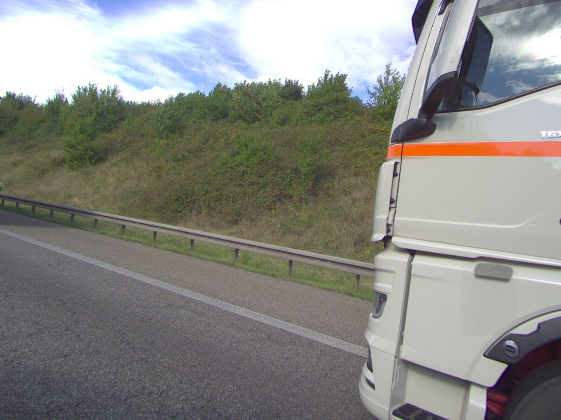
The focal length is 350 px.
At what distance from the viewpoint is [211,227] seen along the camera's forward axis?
52.9 ft

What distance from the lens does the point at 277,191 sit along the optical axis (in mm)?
16707

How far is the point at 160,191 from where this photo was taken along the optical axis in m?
20.1

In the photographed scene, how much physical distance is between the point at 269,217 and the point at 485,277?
14057mm

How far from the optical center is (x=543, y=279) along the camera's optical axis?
1.74 m

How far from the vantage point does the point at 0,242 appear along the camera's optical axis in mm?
8805

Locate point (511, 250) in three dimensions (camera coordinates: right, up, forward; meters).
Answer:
(1.29, -0.21, 1.85)

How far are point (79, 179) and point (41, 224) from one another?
15.8 m

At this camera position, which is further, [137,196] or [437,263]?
[137,196]

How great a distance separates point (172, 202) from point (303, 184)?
21.9ft

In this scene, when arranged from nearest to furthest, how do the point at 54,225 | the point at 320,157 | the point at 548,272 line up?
the point at 548,272 < the point at 54,225 < the point at 320,157

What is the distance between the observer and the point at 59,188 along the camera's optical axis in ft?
88.9

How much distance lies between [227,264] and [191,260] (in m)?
1.04

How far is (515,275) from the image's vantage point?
1.80 m

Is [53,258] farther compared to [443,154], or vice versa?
[53,258]

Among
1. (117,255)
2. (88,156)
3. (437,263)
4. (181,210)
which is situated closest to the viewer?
(437,263)

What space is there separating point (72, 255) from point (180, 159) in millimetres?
18170

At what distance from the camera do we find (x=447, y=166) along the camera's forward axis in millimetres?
2064

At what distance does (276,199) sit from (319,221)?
2.71m

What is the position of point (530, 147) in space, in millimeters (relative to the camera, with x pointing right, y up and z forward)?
(1367, 332, 1828)

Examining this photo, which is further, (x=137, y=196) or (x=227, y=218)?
(x=137, y=196)

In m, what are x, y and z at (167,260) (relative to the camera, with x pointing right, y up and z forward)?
(-2.90, -1.27, 9.08)

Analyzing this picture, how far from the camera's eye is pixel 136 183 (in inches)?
968
